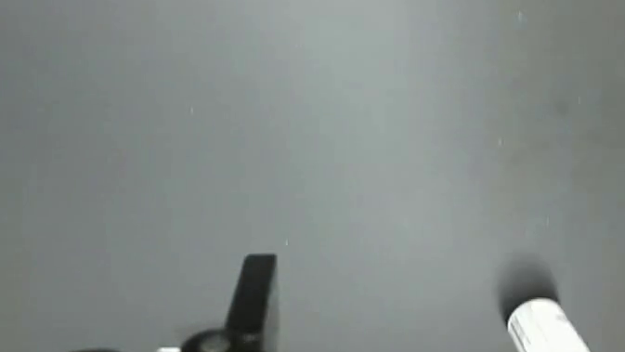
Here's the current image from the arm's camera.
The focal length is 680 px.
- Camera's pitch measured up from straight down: 26 deg
